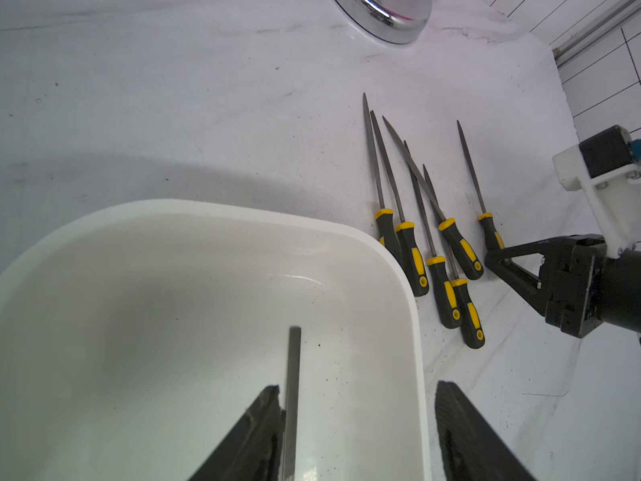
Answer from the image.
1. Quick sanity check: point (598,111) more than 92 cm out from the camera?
No
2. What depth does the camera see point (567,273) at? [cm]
I'd estimate 19.2 cm.
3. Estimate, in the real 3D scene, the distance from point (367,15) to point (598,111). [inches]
Roughly 22.0 in in a straight line.
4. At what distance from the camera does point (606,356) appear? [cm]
That's 36.4 cm.
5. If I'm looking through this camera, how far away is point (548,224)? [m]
I'd estimate 0.369 m.
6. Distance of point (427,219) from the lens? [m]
Roughly 0.265 m.
